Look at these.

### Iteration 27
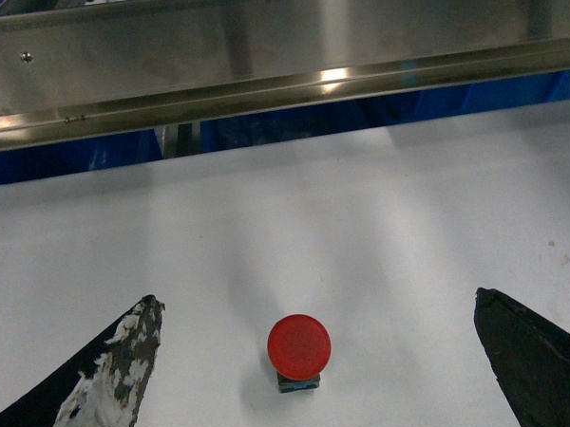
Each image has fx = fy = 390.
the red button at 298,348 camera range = 22.4 cm
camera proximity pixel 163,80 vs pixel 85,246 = pixel 163,80

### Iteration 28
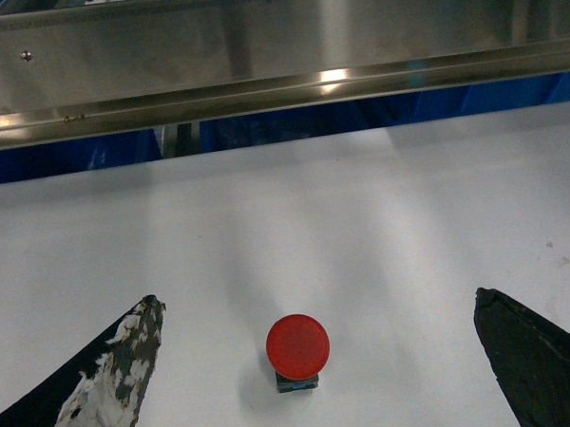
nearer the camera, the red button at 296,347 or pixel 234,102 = the red button at 296,347
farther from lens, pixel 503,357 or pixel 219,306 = pixel 219,306
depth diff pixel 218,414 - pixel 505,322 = 18.1 cm

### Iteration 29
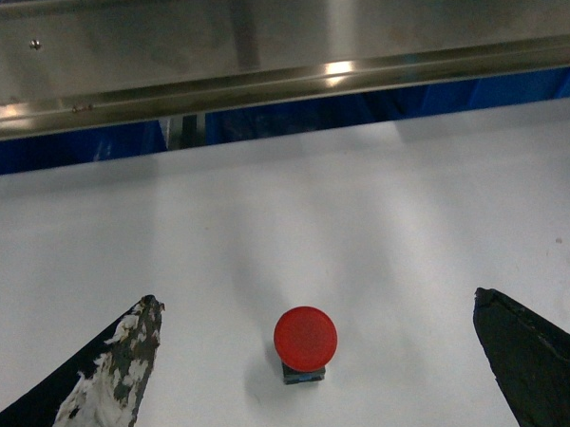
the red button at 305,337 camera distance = 22.6 cm
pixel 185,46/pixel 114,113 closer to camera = pixel 185,46

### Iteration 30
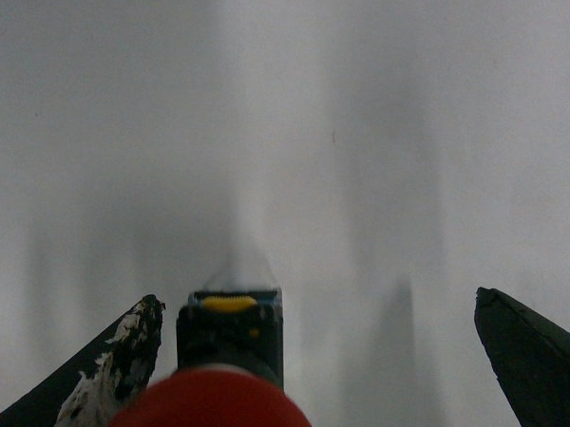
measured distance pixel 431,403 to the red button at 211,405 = 8.7 cm
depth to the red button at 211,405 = 5.9 cm

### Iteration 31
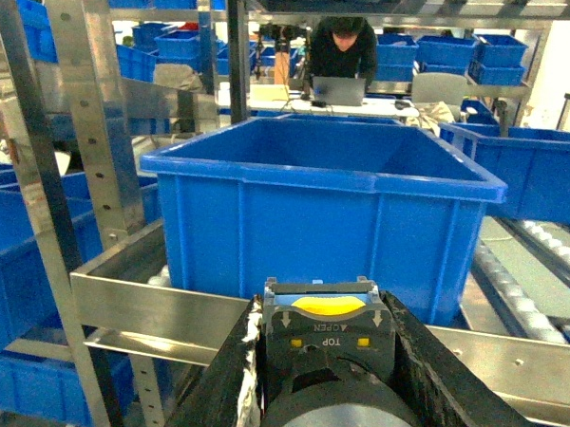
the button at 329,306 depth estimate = 8.4 cm
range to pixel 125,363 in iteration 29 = 8.0 cm
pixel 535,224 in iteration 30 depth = 12.1 cm
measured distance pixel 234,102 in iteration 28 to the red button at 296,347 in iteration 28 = 21.8 cm
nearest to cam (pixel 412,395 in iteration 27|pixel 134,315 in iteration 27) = pixel 134,315 in iteration 27
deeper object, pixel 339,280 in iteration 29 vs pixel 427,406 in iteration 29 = pixel 339,280 in iteration 29
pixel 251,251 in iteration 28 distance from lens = 34.8 cm
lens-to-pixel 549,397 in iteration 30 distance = 7.5 cm
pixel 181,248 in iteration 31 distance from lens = 42.3 cm
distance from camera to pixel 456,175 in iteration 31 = 42.6 cm
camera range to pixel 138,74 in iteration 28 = 29.2 cm
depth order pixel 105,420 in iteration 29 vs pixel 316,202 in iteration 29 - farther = pixel 316,202 in iteration 29
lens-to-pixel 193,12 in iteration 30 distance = 12.7 cm
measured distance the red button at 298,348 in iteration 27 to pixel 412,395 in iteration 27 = 11.1 cm
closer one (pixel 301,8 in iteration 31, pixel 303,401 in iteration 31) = pixel 303,401 in iteration 31
